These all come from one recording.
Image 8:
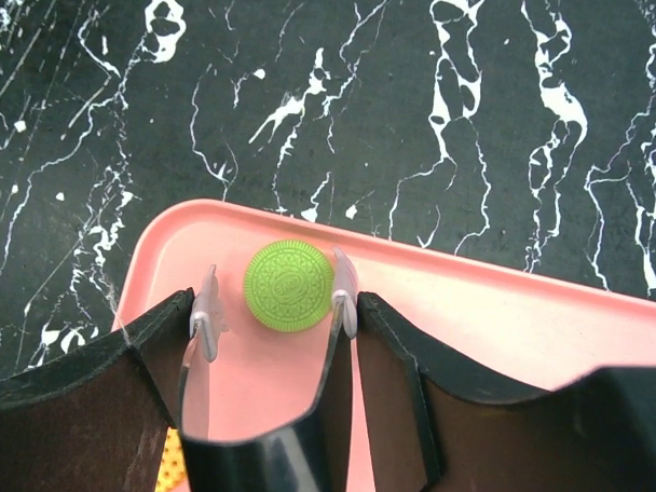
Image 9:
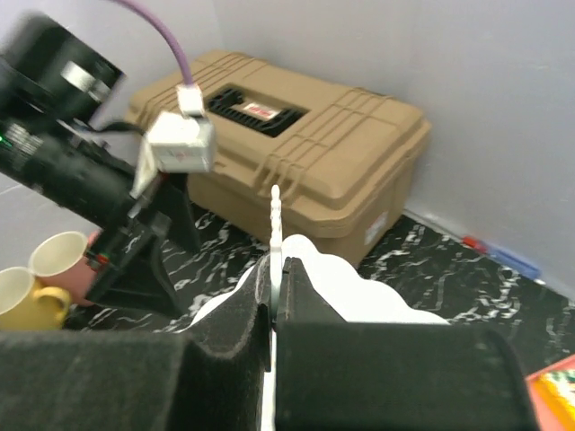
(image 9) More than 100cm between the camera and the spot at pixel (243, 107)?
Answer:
no
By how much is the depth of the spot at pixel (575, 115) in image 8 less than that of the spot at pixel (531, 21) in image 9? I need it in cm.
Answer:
17.0
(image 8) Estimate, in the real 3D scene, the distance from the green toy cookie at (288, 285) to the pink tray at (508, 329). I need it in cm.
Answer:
10.6
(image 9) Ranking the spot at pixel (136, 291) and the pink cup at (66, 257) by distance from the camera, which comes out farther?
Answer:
pink cup at (66, 257)
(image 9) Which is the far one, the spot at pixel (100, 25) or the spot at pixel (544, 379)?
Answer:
spot at pixel (100, 25)
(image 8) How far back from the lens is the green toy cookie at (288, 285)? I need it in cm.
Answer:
22.4
